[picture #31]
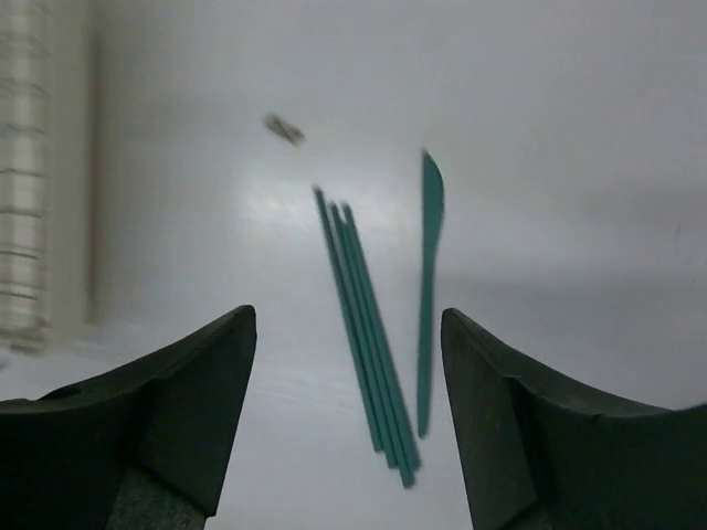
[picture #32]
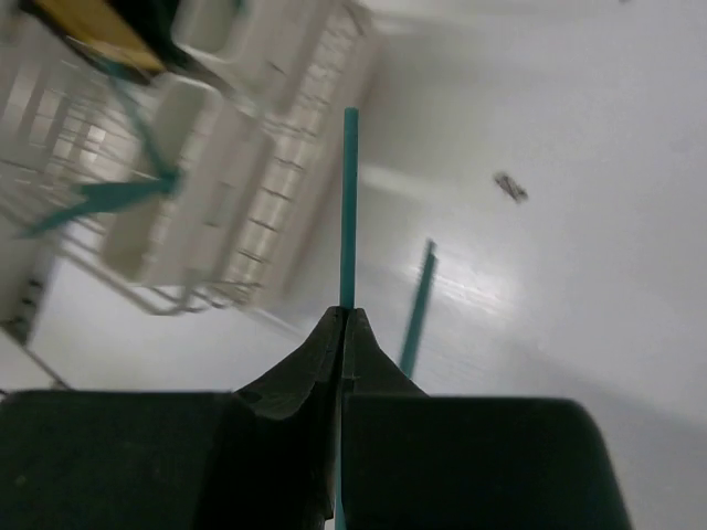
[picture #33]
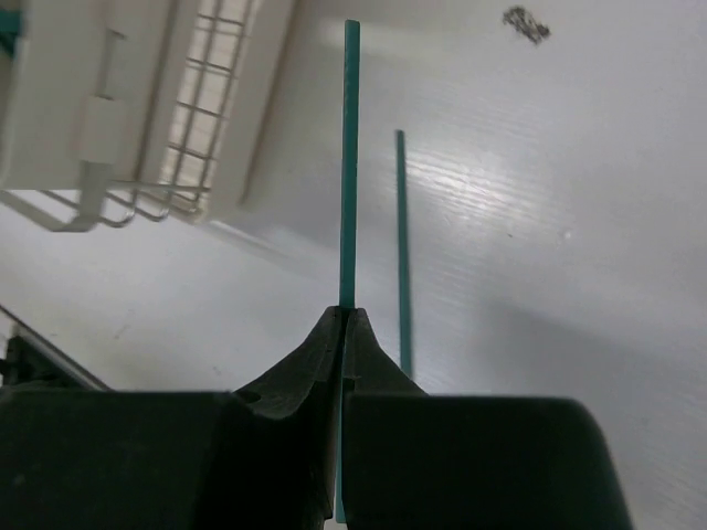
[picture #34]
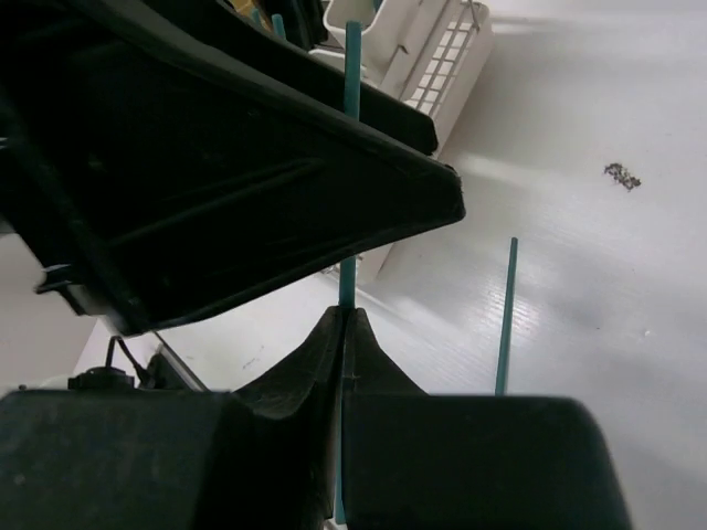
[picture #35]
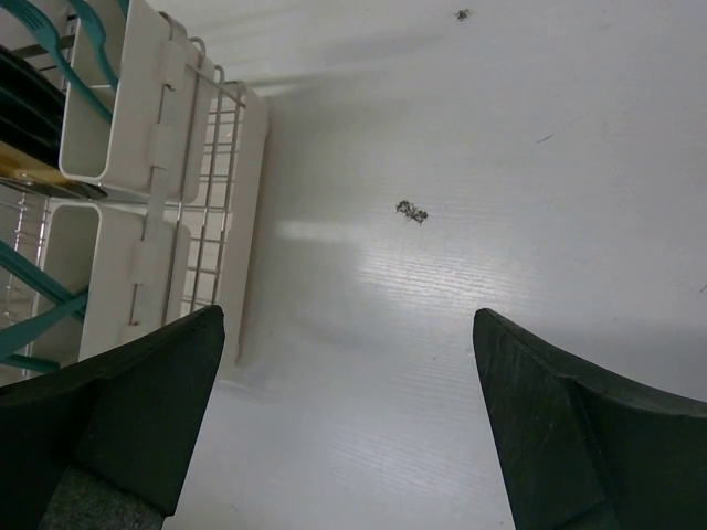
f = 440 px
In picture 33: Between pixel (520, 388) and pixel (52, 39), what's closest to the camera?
pixel (52, 39)
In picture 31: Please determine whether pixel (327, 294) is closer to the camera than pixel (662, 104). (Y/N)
N
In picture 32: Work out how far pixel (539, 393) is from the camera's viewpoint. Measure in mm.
around 312 millimeters
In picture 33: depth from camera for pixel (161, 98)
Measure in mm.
around 237 millimeters
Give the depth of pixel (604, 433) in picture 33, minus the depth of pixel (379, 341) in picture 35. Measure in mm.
-129 millimeters
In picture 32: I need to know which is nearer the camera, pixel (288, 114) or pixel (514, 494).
pixel (514, 494)
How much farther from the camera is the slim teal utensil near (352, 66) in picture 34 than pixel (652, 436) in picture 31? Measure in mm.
85 millimeters
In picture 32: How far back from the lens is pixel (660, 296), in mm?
around 288 millimeters
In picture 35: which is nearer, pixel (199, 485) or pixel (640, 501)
pixel (640, 501)
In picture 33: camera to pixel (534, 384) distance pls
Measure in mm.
around 255 millimeters
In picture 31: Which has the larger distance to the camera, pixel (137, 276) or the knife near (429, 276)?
pixel (137, 276)
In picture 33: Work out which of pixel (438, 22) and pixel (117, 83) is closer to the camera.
pixel (117, 83)
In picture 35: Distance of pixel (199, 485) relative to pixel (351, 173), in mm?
around 357 millimeters
